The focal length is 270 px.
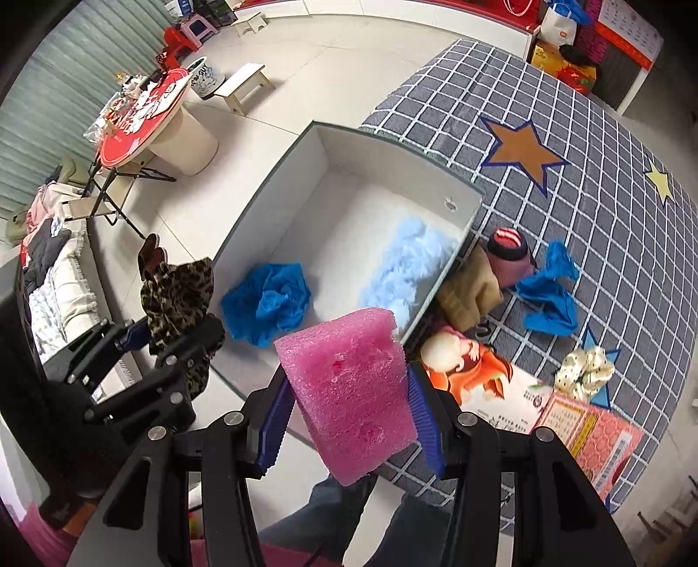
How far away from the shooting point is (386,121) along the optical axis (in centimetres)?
33.6

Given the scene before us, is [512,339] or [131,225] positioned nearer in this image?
[512,339]

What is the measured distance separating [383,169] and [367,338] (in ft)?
0.825

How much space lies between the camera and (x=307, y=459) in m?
0.846

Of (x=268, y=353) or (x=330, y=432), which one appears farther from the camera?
(x=268, y=353)

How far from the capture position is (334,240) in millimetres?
328

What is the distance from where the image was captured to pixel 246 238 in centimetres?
27.3

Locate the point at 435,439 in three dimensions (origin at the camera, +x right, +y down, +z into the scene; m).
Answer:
(0.025, 0.042, 0.070)

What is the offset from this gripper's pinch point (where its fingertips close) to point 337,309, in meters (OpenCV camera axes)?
(-0.019, -0.023, 0.189)

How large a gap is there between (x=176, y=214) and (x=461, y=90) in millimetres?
1368

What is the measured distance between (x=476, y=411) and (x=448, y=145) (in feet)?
1.109

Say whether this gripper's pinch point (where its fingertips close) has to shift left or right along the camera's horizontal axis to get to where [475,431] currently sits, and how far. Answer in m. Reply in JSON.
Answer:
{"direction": "right", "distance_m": 0.037}

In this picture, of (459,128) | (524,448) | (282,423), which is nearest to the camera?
(524,448)

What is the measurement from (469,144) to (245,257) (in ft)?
1.117

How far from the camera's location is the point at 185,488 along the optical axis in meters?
0.054

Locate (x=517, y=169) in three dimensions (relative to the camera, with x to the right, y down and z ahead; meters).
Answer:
(0.233, -0.181, 0.296)

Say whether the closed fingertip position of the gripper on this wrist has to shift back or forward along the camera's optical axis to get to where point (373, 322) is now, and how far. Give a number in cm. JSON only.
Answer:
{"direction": "back", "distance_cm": 2.6}

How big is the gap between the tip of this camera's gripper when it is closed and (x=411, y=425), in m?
0.038

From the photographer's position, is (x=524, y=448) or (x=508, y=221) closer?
(x=524, y=448)

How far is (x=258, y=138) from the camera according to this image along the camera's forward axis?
3.563ft

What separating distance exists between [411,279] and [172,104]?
4.067 ft

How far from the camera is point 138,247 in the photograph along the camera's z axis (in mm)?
1178

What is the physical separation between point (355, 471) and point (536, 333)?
0.924 feet

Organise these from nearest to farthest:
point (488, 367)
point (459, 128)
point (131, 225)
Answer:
1. point (488, 367)
2. point (459, 128)
3. point (131, 225)

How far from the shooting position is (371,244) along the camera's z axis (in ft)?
1.046

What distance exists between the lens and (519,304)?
278 mm

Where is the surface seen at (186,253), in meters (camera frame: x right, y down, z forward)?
(-0.776, -0.208, 1.075)
